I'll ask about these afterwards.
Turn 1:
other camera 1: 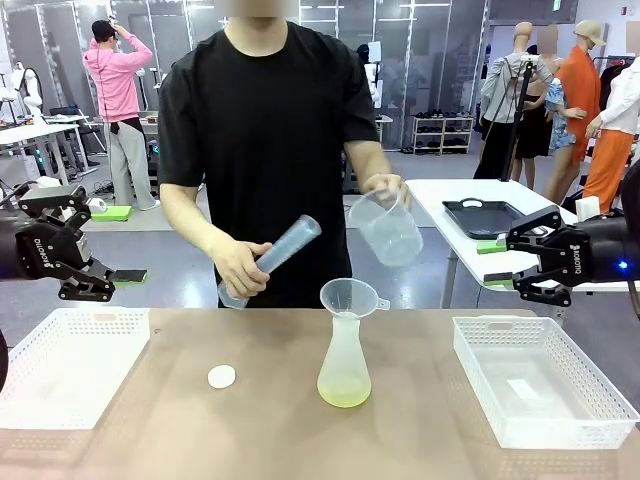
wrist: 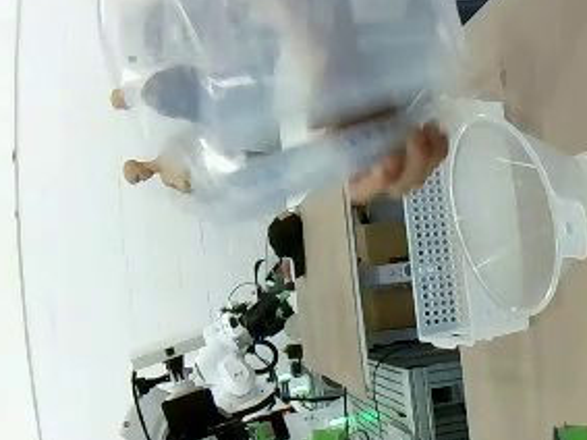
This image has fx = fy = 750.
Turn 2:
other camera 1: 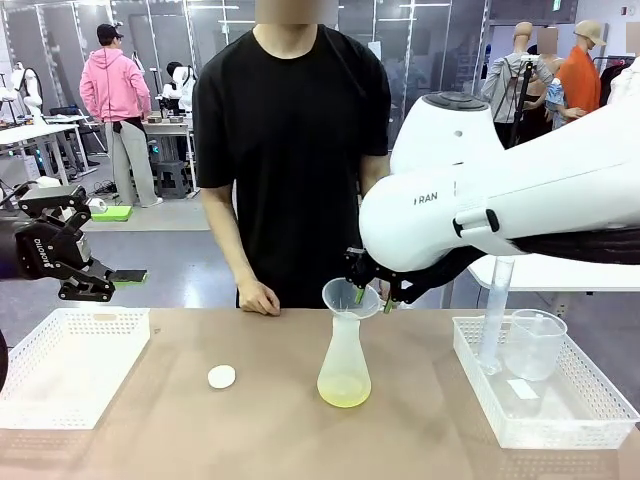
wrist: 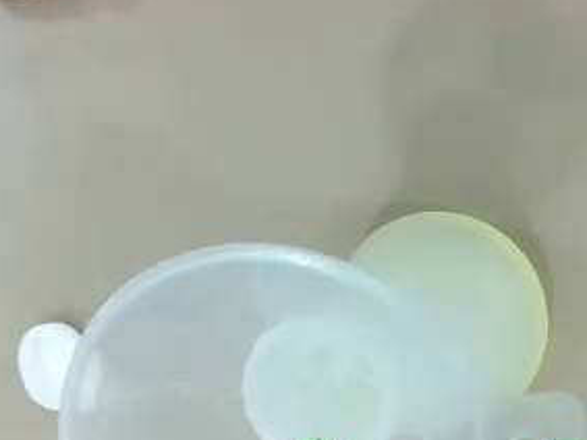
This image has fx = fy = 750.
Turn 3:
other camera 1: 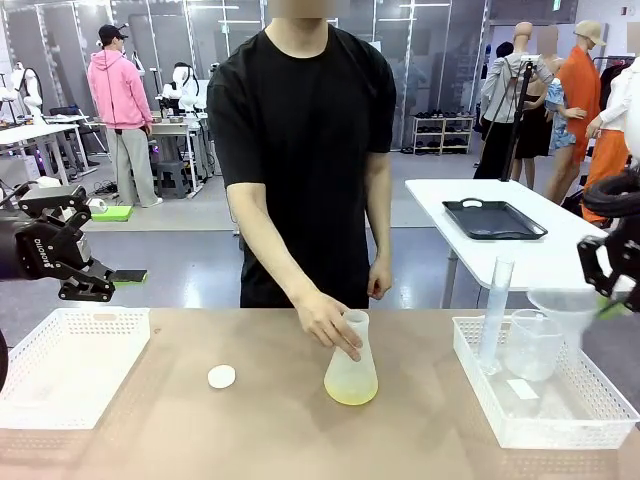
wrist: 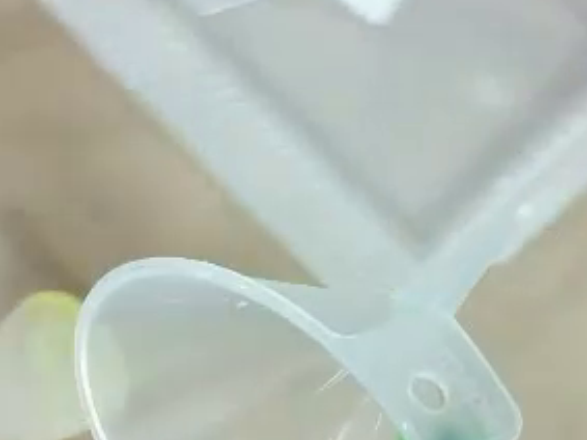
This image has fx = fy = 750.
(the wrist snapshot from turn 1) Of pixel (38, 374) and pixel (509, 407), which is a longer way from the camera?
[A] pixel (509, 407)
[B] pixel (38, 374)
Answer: B
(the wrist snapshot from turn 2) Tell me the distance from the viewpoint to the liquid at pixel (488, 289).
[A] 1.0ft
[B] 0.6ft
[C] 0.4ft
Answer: A
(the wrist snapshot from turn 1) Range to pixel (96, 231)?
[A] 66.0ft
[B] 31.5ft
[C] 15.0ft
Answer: C
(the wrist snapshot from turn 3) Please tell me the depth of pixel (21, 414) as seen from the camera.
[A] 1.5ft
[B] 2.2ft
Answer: A
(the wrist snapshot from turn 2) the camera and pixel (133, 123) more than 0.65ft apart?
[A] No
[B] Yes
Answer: B
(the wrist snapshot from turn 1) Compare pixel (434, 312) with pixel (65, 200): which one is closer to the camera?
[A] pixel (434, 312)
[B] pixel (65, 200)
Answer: A
